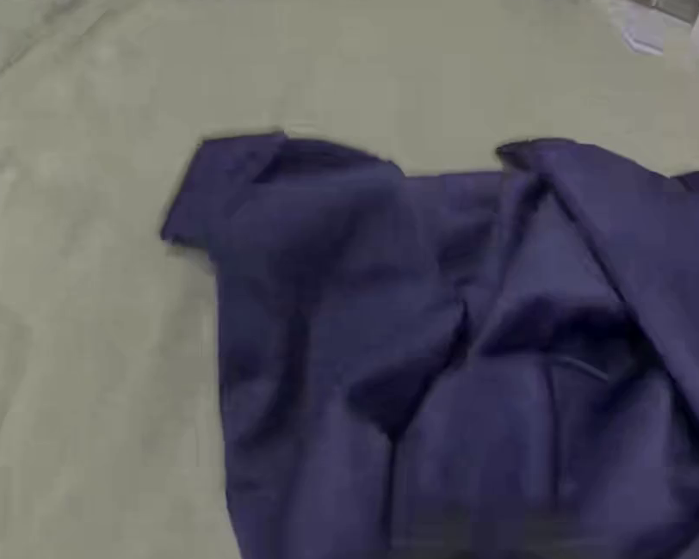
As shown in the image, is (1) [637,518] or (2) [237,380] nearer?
(1) [637,518]

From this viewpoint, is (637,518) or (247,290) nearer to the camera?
(637,518)

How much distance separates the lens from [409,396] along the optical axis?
0.231 metres

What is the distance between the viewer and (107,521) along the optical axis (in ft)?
0.703

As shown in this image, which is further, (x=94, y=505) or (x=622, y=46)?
(x=622, y=46)

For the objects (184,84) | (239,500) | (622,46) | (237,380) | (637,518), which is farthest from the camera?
(622,46)

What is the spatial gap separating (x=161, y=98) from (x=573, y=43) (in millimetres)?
585

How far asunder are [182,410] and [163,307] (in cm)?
7.2

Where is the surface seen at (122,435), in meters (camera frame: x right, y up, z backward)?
(-0.127, -0.080, -0.245)

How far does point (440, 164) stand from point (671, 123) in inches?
13.69

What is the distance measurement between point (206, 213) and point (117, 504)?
7.37 inches

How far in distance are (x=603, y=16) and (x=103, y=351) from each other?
3.280 feet

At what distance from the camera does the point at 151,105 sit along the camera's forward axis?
45.7 centimetres

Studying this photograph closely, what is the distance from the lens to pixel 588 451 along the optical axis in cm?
19.9

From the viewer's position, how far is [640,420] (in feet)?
0.640

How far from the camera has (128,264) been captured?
32.2 cm

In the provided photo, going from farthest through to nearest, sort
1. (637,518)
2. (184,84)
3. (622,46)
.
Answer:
(622,46) > (184,84) > (637,518)

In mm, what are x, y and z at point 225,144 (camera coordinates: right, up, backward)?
(-99, 102, -367)

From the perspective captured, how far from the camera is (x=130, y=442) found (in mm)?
242

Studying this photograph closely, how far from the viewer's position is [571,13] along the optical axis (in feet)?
2.545

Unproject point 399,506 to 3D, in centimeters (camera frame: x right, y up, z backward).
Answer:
(1.7, -9.7, -19.4)

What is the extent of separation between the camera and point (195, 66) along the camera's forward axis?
51.2 centimetres

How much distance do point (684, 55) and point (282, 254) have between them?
0.900m
